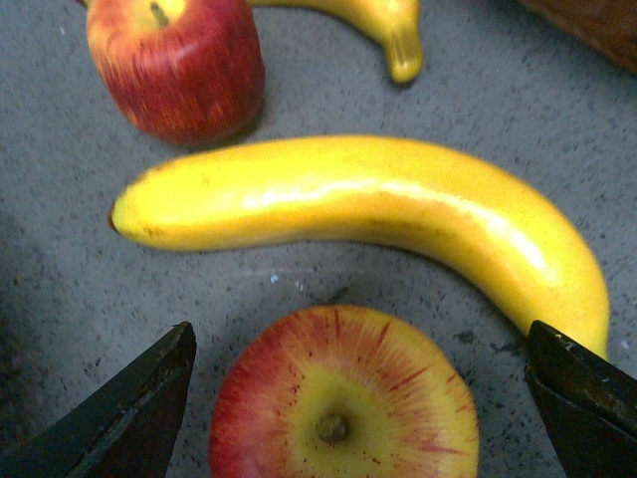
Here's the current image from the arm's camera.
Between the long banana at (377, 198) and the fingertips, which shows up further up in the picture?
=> the long banana at (377, 198)
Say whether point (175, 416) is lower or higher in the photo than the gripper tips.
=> lower
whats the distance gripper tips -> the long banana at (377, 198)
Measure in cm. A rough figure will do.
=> about 5 centimetres
